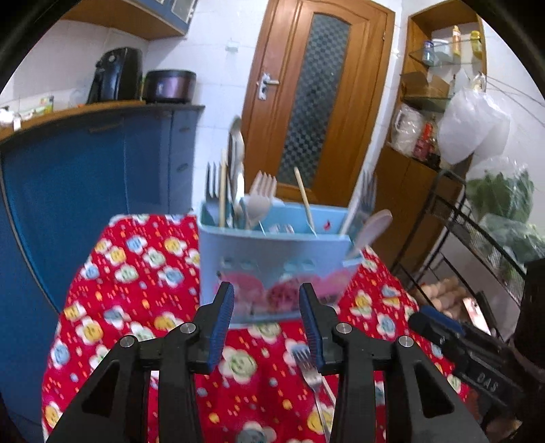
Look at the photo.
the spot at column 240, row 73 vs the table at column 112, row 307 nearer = table at column 112, row 307
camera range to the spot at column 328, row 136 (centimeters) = 123.3
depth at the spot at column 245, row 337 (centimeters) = 21.6
